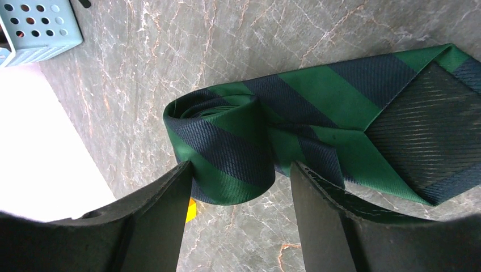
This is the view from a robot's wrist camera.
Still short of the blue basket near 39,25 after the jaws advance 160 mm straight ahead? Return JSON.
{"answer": true}
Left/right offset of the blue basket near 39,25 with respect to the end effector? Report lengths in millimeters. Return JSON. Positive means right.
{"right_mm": -260}
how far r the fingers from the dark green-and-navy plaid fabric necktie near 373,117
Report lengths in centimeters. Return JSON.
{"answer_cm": 7.7}
